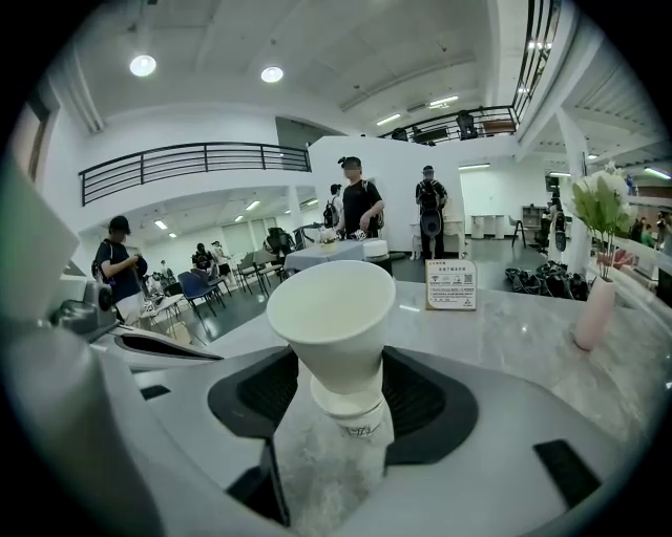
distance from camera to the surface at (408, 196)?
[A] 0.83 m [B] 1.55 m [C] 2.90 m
C
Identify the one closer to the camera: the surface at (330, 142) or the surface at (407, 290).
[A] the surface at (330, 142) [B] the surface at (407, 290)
B
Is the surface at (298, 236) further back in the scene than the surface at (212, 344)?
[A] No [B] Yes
B
